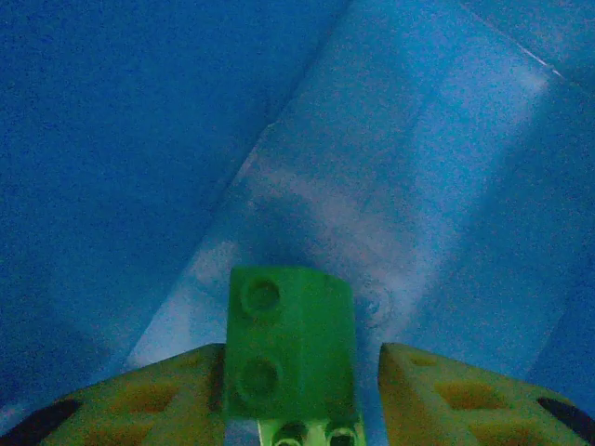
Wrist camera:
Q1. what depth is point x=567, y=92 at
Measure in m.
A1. The depth is 0.131 m.

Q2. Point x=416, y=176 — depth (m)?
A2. 0.128 m.

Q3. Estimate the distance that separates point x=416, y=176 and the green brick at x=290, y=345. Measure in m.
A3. About 0.082 m.

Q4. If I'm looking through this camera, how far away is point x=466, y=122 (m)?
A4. Maybe 0.130 m.

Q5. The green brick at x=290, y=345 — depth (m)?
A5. 0.072 m or so.

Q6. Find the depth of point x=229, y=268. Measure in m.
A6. Roughly 0.123 m.

